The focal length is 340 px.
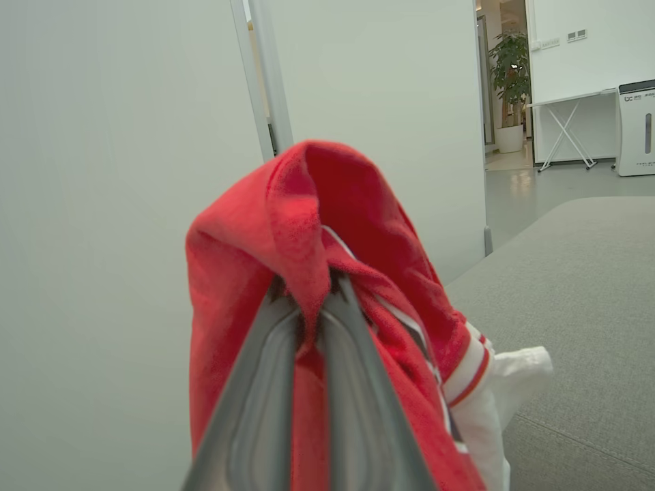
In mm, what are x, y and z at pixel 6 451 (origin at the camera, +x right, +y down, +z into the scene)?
(-441, 288, 409)

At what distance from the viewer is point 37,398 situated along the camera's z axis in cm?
43.2

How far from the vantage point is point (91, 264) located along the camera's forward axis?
0.467m

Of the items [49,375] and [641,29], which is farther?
[641,29]

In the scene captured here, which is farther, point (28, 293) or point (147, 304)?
point (147, 304)

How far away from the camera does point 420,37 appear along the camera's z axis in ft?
3.272

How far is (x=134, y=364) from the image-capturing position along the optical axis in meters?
0.524

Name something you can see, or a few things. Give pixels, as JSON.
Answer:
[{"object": "cloth", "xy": [331, 224]}]

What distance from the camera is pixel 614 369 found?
0.415 metres

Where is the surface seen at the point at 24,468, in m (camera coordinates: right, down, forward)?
(-0.429, 0.320, 0.425)

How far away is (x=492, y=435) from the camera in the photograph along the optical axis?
0.150 meters

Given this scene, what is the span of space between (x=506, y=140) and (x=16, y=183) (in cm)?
540.6

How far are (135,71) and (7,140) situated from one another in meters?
0.203

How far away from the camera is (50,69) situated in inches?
15.84

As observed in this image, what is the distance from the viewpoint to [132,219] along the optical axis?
502 millimetres

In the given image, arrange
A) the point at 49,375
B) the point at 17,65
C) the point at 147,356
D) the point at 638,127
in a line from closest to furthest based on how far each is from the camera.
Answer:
1. the point at 17,65
2. the point at 49,375
3. the point at 147,356
4. the point at 638,127

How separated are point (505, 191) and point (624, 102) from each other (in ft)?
3.473

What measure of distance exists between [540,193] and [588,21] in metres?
1.661
